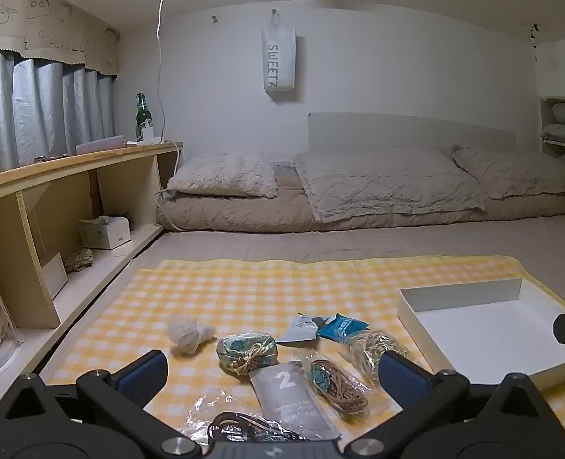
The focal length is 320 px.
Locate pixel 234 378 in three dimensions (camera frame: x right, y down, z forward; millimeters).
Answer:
(-66, 203, 402)

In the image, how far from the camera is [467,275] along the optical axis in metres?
0.688

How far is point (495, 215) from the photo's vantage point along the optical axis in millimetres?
1100

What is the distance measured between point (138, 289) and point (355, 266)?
0.517m

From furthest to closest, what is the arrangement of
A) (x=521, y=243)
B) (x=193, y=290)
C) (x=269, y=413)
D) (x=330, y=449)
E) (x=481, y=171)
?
(x=481, y=171), (x=521, y=243), (x=193, y=290), (x=269, y=413), (x=330, y=449)

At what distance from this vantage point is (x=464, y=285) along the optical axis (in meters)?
0.550

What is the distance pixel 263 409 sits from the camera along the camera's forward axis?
335 millimetres

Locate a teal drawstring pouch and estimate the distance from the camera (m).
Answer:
(247, 351), 0.411 m

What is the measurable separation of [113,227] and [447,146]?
59.29 inches

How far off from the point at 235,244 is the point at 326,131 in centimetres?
75.0

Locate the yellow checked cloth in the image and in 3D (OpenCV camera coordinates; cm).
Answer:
(231,291), at (-10.9, 13.2, 66.9)

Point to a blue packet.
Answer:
(342, 328)

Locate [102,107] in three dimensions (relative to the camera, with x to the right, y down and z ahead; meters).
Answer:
(-0.791, -0.580, 1.200)

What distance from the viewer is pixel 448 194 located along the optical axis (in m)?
1.110

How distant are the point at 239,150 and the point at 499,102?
141.3cm

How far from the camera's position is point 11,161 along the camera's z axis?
649 mm

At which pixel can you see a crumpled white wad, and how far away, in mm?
(188, 334), 443 mm

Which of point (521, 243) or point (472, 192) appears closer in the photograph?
point (521, 243)

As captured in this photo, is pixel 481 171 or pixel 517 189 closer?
pixel 517 189

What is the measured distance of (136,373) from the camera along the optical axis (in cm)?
10.2

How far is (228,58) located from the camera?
4.249 feet
